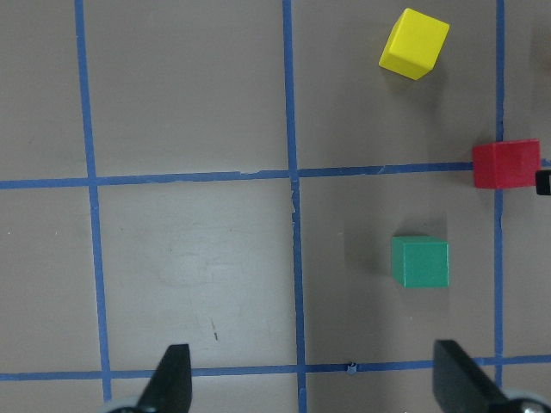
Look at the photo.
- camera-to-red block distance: 420 mm.
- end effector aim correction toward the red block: Right by 222 mm / up by 74 mm.
